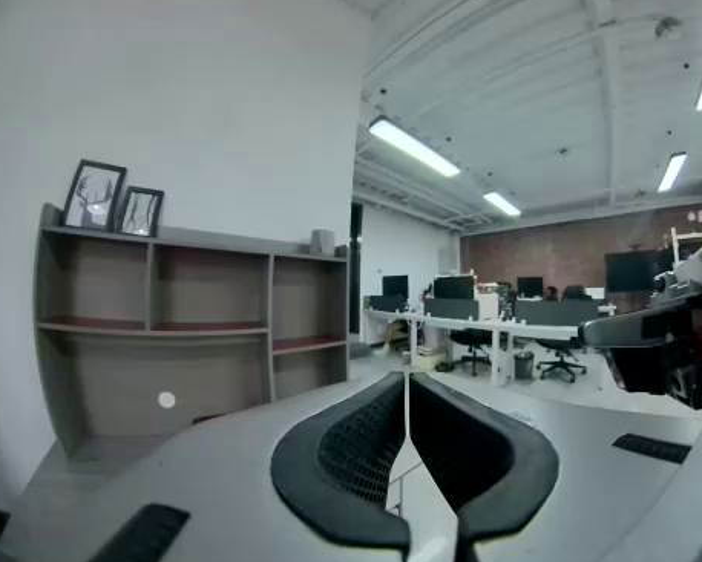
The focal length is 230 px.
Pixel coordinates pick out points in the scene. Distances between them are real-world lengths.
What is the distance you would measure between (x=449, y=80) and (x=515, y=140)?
47.51 inches

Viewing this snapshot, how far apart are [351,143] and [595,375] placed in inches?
134.56

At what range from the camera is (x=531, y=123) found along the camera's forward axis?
161.3 cm

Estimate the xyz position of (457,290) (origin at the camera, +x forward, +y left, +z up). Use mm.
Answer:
(2586, -1269, -126)

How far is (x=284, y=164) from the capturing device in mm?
792

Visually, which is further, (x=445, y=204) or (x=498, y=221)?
(x=498, y=221)

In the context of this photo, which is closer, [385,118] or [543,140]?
[385,118]

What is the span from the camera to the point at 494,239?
434.7cm

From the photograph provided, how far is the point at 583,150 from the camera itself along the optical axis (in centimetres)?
169.2

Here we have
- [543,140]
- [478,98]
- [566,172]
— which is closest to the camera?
[478,98]

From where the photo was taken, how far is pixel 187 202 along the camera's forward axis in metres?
0.635

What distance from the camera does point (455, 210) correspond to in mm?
3845

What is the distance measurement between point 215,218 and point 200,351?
40.0 cm

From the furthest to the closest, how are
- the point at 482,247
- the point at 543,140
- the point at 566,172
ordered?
1. the point at 482,247
2. the point at 566,172
3. the point at 543,140

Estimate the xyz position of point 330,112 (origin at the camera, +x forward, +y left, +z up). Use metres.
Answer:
(0.881, 0.119, 0.731)

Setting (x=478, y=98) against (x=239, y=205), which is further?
(x=478, y=98)

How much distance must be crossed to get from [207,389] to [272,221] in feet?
1.886

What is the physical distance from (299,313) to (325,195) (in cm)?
45.8

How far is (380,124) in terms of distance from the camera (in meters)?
1.595

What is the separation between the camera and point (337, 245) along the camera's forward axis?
0.919 metres

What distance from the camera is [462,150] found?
2.383 meters

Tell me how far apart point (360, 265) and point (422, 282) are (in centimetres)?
149.1

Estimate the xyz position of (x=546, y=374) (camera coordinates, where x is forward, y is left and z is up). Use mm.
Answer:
(2136, -2323, -1229)
